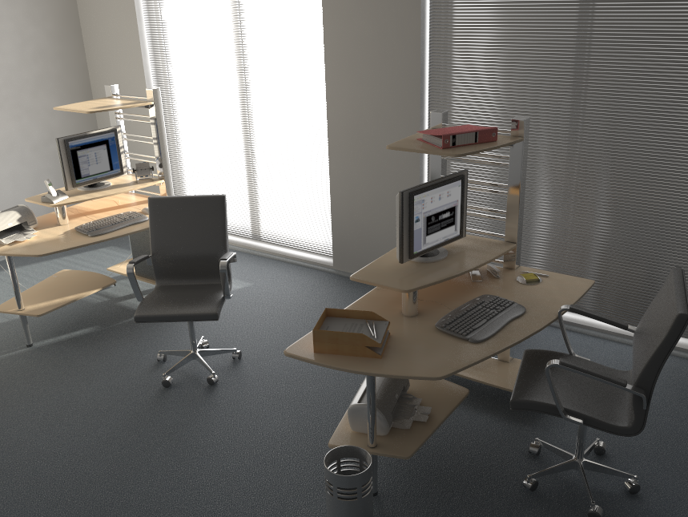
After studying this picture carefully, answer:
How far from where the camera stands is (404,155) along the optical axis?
5.13m

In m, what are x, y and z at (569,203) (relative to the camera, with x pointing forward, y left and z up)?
(4.63, -1.46, 0.36)

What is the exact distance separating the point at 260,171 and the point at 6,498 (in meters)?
3.39

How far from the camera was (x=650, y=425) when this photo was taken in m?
3.81

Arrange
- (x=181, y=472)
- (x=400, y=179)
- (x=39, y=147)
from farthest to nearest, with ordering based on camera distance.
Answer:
(x=39, y=147), (x=400, y=179), (x=181, y=472)

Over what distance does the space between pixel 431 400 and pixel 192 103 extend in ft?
12.5

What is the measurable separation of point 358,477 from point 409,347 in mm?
612

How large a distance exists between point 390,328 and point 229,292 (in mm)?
1233

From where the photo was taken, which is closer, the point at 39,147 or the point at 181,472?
the point at 181,472

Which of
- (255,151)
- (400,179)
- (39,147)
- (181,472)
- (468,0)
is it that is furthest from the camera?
(39,147)

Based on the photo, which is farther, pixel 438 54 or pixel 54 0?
pixel 54 0

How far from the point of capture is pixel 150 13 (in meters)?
6.17

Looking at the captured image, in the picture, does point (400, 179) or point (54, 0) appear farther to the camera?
point (54, 0)

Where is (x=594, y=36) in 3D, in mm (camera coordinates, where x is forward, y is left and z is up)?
(4217, -1471, 1302)

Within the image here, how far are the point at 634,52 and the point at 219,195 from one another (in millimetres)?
2578

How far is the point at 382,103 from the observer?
16.7ft

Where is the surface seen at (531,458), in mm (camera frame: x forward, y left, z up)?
(3587, -946, -1007)

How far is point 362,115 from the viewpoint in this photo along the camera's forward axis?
17.1ft

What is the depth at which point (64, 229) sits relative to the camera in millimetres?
4867

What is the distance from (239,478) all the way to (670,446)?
7.20 ft

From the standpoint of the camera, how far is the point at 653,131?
4.20 meters

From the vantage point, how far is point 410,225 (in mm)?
3524

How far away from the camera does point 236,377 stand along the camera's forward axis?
4.39 meters
